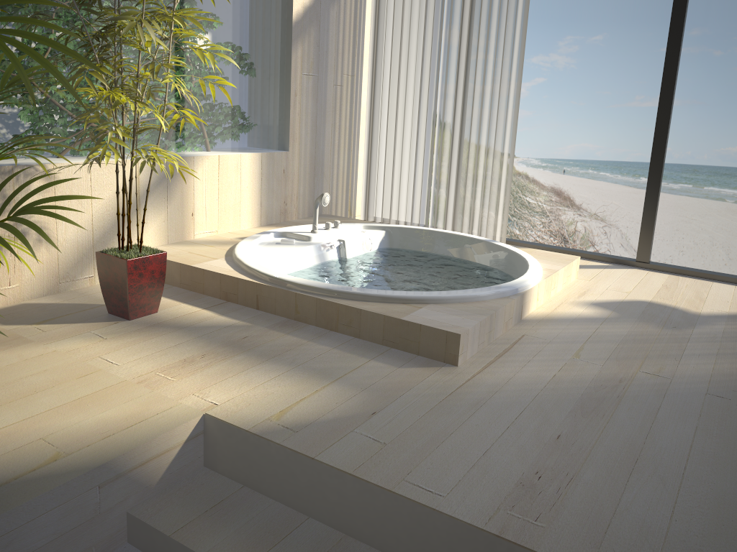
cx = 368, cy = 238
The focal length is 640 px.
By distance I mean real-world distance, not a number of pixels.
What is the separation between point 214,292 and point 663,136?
2774mm

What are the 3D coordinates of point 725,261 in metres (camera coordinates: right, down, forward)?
(7.21, 0.49, 12.88)

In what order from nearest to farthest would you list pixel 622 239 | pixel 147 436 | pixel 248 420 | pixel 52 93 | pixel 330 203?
1. pixel 147 436
2. pixel 248 420
3. pixel 52 93
4. pixel 330 203
5. pixel 622 239

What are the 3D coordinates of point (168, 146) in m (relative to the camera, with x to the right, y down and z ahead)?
(-1.06, -0.48, 3.38)

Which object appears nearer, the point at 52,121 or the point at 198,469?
the point at 198,469

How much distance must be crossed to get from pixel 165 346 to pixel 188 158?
139 centimetres

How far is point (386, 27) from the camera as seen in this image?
4.58 m

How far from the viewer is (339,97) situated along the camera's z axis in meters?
4.53

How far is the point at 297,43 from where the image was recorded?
4.06m

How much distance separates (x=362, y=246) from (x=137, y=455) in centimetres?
236

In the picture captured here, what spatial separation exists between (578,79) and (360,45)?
991 centimetres

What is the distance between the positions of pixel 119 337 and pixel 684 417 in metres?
2.00

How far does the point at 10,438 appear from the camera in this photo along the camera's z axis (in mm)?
1691

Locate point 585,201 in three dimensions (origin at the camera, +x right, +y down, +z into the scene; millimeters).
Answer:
(4678, -782, 13735)

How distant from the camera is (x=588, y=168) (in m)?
13.6

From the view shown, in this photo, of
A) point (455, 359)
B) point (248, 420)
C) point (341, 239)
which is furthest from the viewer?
point (341, 239)

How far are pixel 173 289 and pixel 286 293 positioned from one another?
0.68m

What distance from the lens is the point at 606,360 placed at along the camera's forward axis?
2454mm

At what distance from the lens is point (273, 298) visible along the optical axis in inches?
109

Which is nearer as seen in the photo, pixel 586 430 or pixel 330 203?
pixel 586 430

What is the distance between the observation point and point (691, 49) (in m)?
12.6

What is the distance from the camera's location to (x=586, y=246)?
13.9m

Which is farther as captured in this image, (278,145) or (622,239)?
(622,239)
